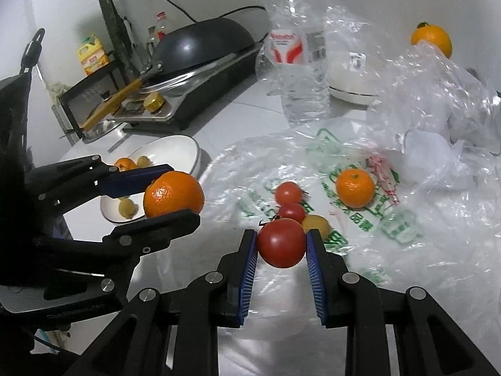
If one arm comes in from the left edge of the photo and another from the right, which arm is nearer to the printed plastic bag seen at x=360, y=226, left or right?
Right
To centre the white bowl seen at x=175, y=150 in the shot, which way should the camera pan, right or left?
Left
